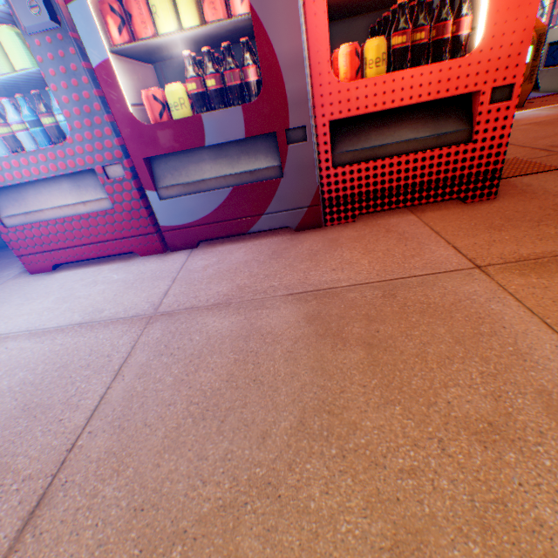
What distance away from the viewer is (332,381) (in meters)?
0.88

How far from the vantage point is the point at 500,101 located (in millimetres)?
1542

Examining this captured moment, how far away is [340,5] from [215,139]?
1002 mm

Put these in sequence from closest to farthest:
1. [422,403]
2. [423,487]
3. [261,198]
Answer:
[423,487] → [422,403] → [261,198]

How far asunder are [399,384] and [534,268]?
0.86 m

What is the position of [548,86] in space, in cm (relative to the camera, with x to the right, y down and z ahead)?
(544, -387, 562)

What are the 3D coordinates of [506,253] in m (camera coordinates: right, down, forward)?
(1.05, -0.12, 1.28)

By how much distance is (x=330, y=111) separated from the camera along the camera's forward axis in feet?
5.13

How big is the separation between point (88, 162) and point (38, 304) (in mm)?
918

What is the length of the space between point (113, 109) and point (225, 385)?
163 cm

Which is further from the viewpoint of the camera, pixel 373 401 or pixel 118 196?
pixel 118 196

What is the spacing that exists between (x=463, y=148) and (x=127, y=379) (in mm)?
2109

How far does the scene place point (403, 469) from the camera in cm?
64

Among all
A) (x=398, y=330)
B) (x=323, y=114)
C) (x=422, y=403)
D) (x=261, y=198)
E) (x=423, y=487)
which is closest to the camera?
(x=423, y=487)

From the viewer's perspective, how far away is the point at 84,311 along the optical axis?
1524 millimetres

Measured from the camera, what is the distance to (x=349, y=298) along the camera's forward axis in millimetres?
1209

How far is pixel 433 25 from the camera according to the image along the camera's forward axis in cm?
146

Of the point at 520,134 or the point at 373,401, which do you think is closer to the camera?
the point at 373,401

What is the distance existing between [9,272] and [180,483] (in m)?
2.59

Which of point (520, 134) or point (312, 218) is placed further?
point (520, 134)

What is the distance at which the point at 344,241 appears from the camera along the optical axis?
1.68 m

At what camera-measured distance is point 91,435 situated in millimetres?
866

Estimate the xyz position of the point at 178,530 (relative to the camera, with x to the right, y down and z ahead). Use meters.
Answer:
(-0.22, 0.56, 0.62)
